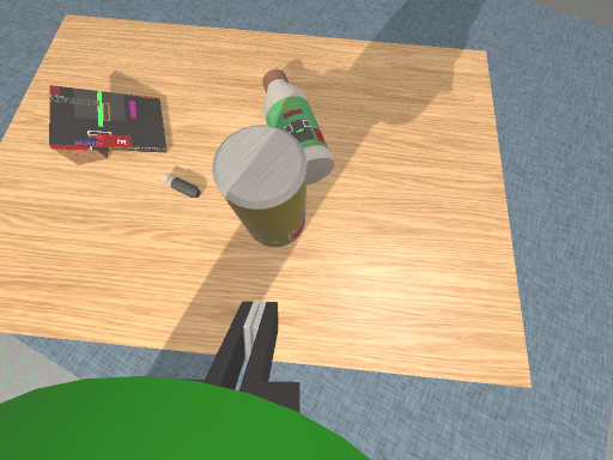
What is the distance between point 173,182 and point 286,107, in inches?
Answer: 6
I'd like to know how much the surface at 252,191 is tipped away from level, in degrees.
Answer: 0
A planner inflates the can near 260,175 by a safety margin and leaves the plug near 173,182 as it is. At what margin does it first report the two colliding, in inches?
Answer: 2
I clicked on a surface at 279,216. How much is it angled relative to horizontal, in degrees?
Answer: 90
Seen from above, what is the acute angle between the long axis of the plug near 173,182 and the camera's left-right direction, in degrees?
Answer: 26
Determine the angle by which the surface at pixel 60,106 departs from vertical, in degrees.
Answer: 66
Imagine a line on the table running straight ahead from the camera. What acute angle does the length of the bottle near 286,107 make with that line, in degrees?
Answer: 22
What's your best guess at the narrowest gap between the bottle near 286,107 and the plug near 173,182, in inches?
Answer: 4
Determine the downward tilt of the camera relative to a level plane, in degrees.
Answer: 73
